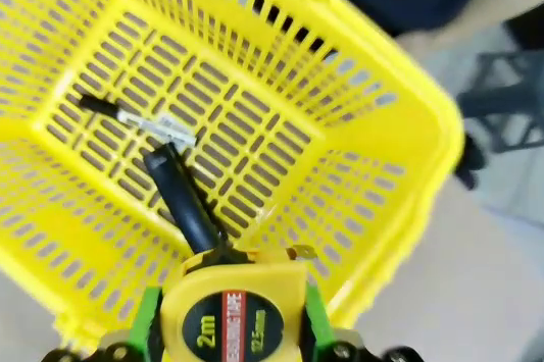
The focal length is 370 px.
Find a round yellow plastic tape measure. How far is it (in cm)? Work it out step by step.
Position in the image: (231, 315)
Edge pixels: (161, 316), (300, 316)
Size in the image = 300 - 161 = 139 px
True size ≈ 4.9 cm
Depth = focal length · true size / size in the image = 370 · 4.9 / 139 = 13.0 cm
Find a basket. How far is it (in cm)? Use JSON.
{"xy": [328, 147], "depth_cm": 36.4}
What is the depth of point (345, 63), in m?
0.227
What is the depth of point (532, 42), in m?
1.062
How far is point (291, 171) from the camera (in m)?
0.385
